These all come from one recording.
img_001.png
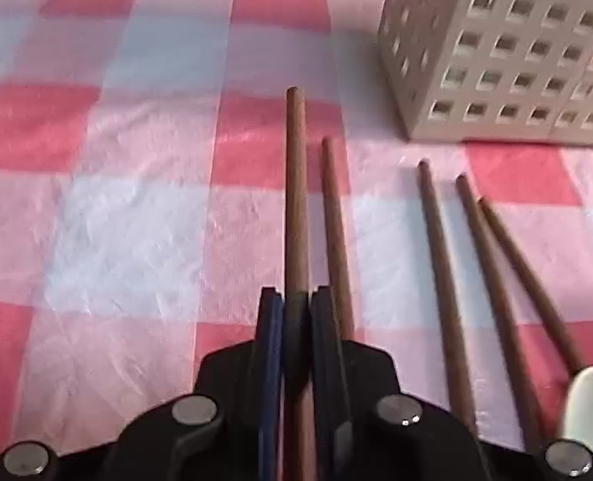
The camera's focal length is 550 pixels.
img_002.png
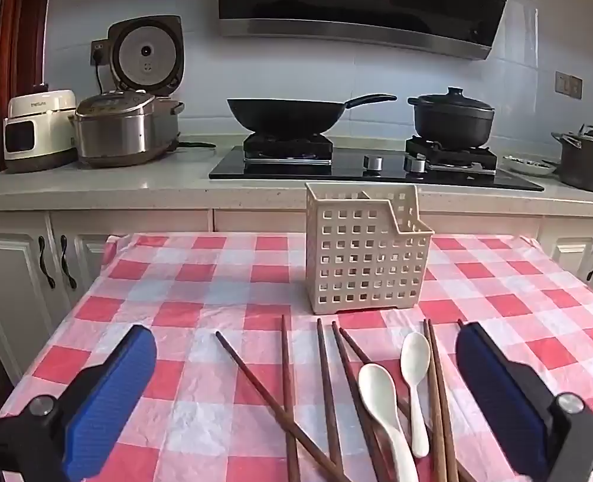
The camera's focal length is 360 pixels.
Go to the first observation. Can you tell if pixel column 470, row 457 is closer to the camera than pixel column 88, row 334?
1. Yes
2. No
1
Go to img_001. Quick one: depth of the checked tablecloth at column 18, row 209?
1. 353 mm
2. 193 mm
2
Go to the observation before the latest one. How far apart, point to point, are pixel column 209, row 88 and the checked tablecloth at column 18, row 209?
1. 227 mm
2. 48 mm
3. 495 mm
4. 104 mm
4
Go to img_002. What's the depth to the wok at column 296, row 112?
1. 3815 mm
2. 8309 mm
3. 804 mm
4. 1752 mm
3
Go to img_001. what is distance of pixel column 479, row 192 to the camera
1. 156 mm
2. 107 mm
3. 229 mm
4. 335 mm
3
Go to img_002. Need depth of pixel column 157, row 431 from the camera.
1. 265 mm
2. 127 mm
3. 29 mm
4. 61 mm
1
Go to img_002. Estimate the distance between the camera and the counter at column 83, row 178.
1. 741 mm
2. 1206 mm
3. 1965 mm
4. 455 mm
1
